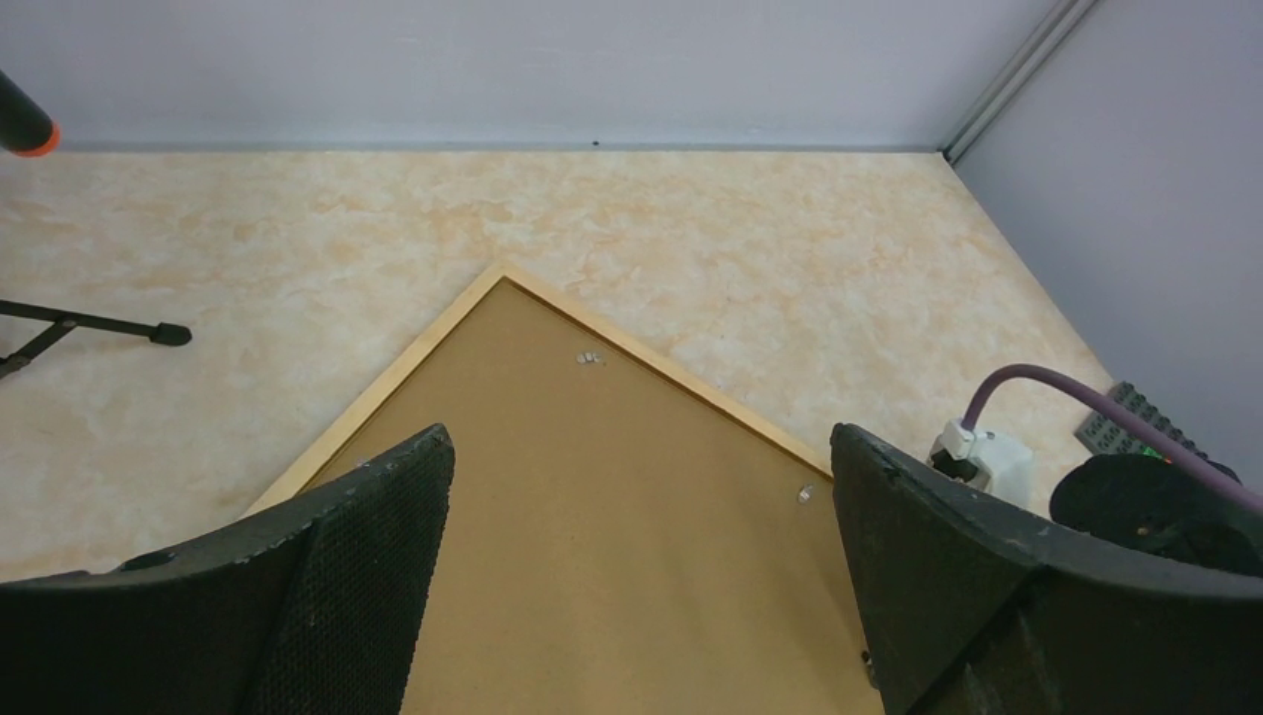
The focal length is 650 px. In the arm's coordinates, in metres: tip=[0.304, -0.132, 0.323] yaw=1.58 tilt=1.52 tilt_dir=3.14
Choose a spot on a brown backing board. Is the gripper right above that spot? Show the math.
Brown backing board: at (642, 584)
Spot straight below the gripper: (500, 682)
Error right in the image ≈ 0.089 m
Error up in the image ≈ 0.066 m
Image right, in the arm's axes = (cos(yaw), sin(yaw)) = (cos(1.58), sin(1.58)) = (-0.009, 1.000)
Image up, in the arm's axes = (-sin(yaw), cos(yaw)) = (-1.000, -0.009)
Move = error right * image right + error up * image up = 0.089 * (-0.009, 1.000) + 0.066 * (-1.000, -0.009) = (-0.067, 0.088) m
Target = tip + move = (0.304, -0.132) + (-0.067, 0.088) = (0.237, -0.044) m
Distance to move = sqrt((-0.067)^2 + 0.088^2) = 0.111 m
Lined up (within 0.02 m)? 0.111 >= 0.02, so no
